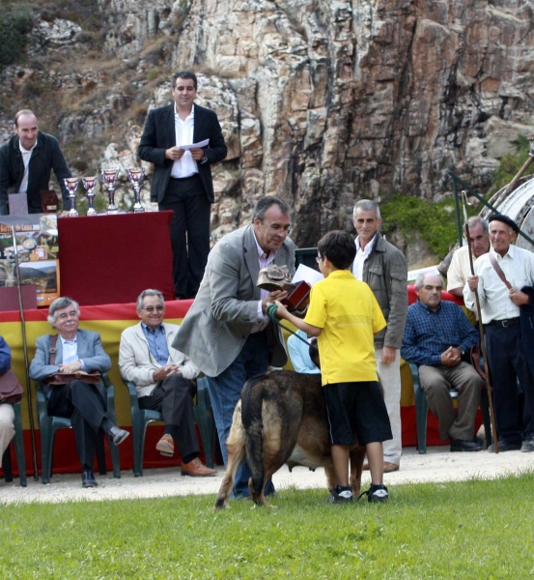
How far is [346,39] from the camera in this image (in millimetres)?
58531

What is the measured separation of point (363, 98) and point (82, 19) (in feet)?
73.9

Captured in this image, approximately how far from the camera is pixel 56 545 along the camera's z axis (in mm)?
10289

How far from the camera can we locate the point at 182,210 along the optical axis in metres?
21.1

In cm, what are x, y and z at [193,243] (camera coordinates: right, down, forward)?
(-81, -51, 2123)

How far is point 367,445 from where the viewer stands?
12.5 metres

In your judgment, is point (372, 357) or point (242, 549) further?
point (372, 357)

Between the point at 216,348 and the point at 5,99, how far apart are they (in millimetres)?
62412

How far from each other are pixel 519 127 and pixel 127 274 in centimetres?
4103

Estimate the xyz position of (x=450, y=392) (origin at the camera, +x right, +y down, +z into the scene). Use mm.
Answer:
(1816, 1018, 19109)

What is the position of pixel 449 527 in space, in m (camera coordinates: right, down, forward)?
(0.99, 1.28, 10.44)

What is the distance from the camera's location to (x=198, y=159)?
20.5 metres

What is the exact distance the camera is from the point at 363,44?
58.3 m

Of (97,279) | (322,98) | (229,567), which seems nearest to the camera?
(229,567)

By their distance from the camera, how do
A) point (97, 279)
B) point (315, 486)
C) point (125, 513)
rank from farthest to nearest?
1. point (97, 279)
2. point (315, 486)
3. point (125, 513)

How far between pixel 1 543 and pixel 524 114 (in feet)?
166

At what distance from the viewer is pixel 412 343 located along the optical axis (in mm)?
19562

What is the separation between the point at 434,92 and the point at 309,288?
47.4 m

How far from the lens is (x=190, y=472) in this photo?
1778cm

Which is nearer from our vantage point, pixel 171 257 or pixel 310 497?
pixel 310 497

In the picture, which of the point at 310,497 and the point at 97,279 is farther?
the point at 97,279

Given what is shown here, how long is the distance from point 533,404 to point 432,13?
42.1m

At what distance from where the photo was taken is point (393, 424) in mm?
17031
